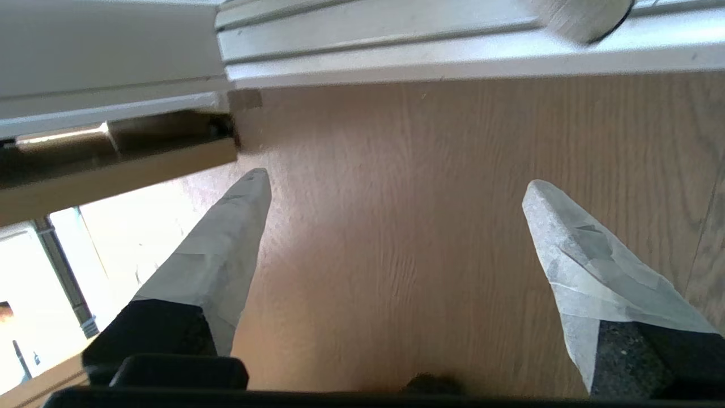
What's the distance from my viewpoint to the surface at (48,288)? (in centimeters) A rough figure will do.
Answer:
285cm.
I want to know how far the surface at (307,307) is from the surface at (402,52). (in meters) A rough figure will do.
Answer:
0.55m.
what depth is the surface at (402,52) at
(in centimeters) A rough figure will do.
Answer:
33cm.
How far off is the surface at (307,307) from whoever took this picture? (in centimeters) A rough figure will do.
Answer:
73cm.
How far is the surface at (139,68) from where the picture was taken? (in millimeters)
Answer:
433mm.
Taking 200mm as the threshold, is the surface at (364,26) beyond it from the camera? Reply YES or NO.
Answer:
YES.
